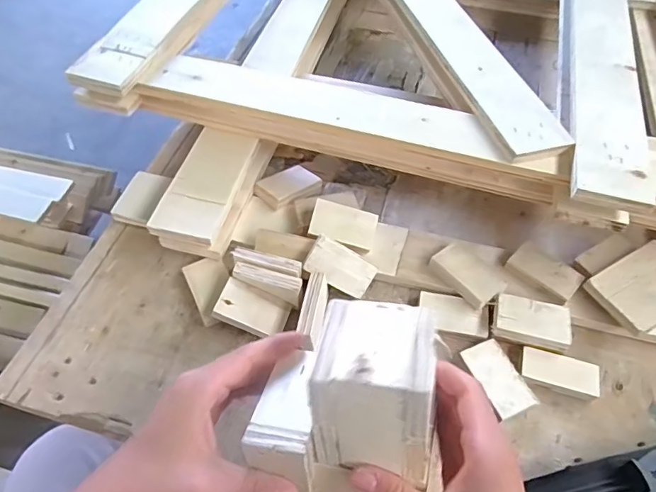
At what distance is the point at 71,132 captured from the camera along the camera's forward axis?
158.1cm

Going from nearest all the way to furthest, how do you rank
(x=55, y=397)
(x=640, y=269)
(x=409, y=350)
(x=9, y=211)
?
1. (x=409, y=350)
2. (x=55, y=397)
3. (x=640, y=269)
4. (x=9, y=211)

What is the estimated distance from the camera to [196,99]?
0.58 metres

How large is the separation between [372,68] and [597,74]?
33.4 cm

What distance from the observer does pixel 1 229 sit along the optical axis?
46.10 inches

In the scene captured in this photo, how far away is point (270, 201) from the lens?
0.57 m

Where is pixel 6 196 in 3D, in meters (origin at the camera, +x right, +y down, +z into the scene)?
(-0.772, -0.120, 1.156)

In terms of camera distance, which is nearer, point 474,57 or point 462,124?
point 462,124

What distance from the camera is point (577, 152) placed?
50.0cm

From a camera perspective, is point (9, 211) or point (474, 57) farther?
point (9, 211)

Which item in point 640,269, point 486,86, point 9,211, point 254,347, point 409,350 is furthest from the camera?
point 9,211

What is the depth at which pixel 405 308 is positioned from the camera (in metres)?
0.32

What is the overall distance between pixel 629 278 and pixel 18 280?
4.362 feet

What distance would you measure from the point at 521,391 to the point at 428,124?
0.963 ft

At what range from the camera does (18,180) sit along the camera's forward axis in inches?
47.18

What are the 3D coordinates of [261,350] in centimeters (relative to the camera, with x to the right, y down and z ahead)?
(-4.8, 7.6, 34.9)

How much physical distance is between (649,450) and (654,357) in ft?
0.40

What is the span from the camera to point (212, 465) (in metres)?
0.31

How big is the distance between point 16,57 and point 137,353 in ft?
5.59

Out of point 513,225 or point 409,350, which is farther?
point 513,225

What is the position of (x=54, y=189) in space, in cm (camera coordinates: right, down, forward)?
(-66.8, -13.7, 117.6)

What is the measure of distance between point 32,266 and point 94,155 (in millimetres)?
476

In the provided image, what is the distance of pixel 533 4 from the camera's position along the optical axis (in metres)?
0.91
